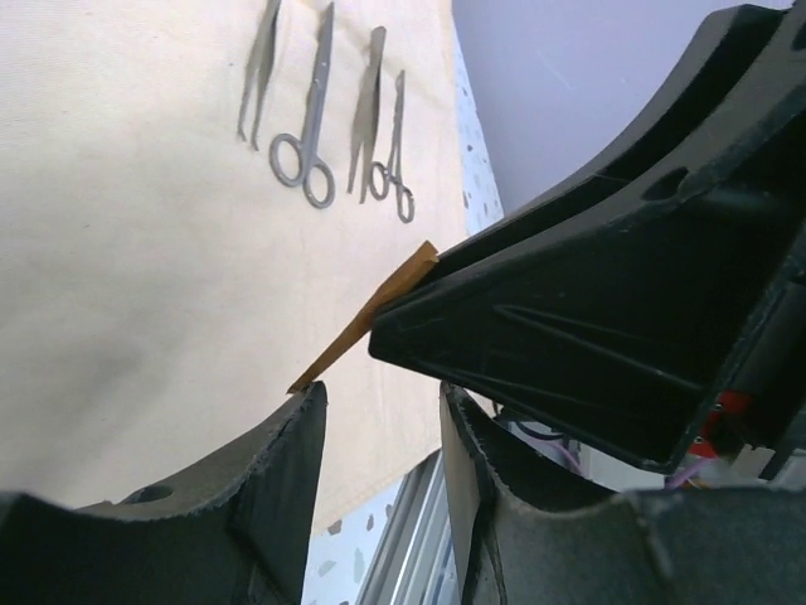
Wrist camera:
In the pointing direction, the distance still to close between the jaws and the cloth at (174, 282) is 6 cm.
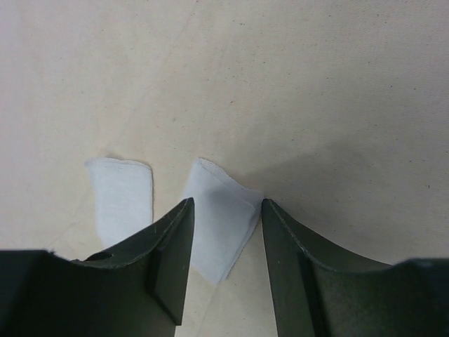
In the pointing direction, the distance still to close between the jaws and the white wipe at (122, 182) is 3 cm.
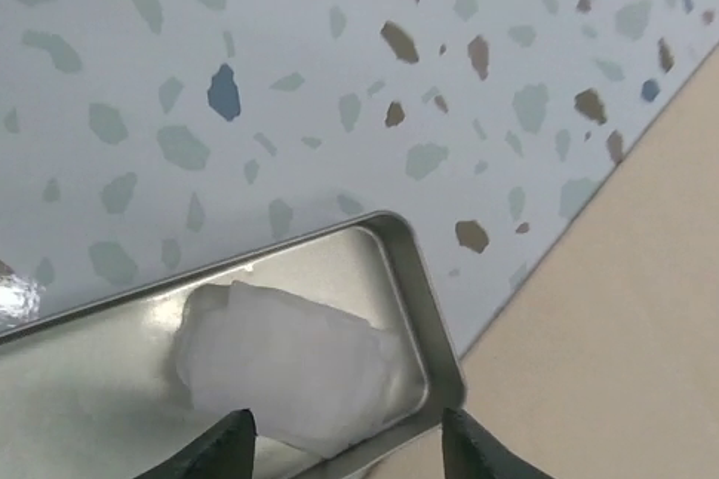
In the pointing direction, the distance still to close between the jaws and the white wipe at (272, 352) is 5 cm.
